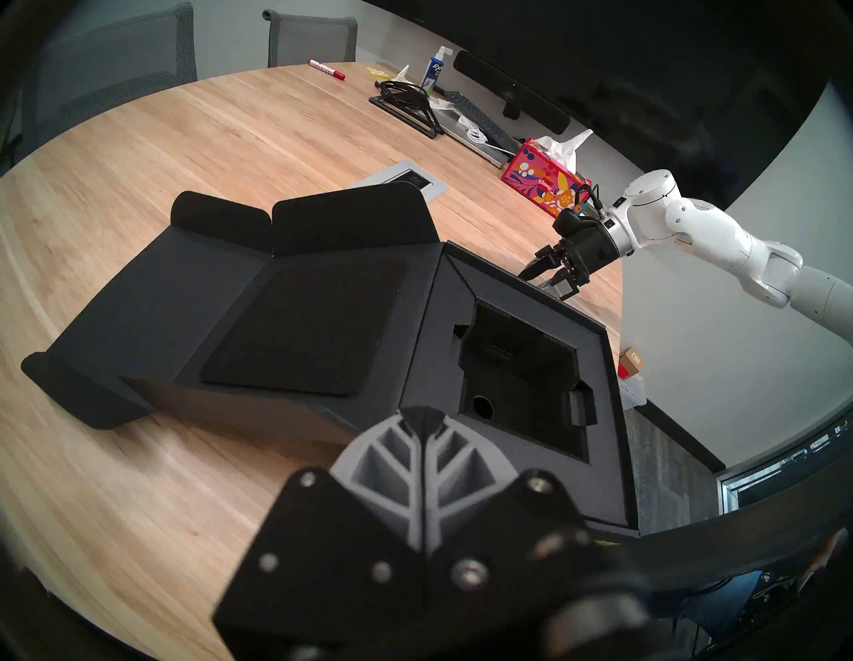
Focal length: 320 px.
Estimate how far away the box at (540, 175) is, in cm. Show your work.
True span ≈ 23.9 cm
Edges: (514, 157), (585, 208)
Apparent span = sqrt((585 - 514)^2 + (208 - 157)^2) = 87 px
Distance = focal length * true span / apparent span = 320 * 23.9 / 87 = 87.9 cm
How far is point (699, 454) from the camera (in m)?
1.752
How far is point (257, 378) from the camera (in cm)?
23.4
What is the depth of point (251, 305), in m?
0.309
